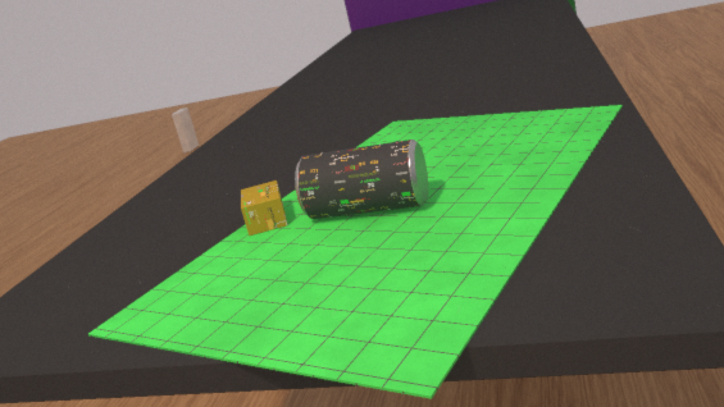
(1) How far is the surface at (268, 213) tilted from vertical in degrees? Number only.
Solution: 0
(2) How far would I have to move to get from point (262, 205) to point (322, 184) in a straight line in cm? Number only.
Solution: 7
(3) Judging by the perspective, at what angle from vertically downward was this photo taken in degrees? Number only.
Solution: 70
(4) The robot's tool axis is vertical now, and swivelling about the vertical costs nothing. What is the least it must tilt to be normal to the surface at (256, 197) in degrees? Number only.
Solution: 2
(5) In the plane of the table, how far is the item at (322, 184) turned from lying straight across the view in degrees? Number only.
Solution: 13
